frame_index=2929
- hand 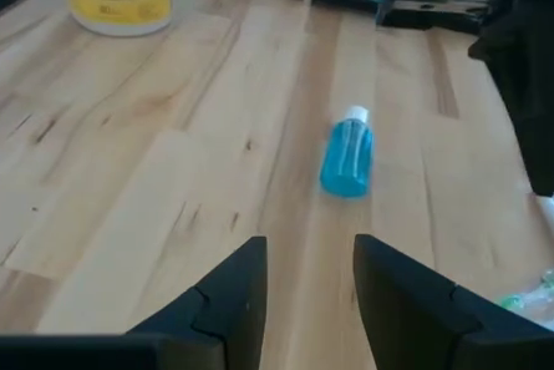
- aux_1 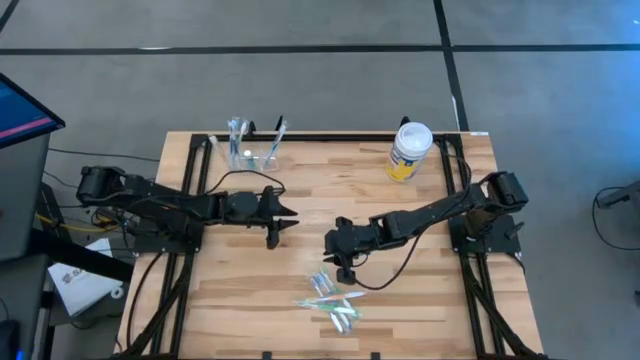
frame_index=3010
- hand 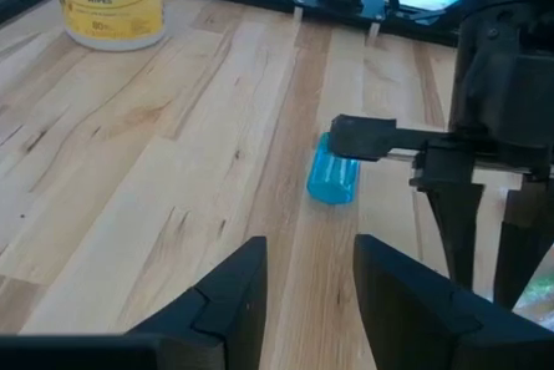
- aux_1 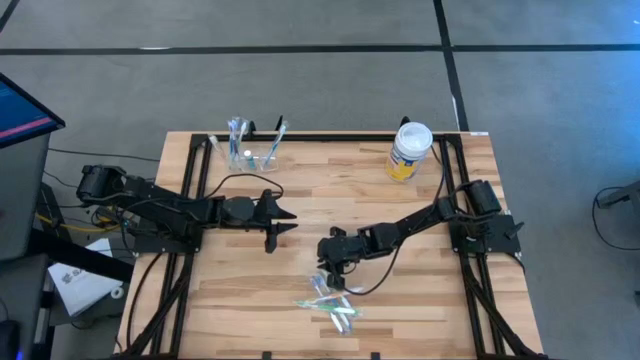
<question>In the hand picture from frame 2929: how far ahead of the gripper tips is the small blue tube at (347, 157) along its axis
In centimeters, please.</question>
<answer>About 19.7 cm.</answer>
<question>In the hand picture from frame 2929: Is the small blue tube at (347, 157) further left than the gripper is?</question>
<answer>no</answer>
